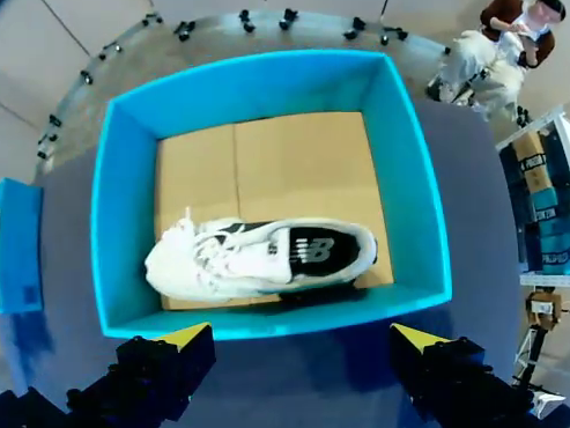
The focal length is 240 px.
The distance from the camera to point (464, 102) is 113.2 cm.
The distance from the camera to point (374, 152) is 34.9 cm.
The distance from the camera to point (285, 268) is 21.9 cm.
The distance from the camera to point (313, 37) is 141.0 cm.
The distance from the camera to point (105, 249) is 22.5 cm.
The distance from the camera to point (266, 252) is 23.4 cm.
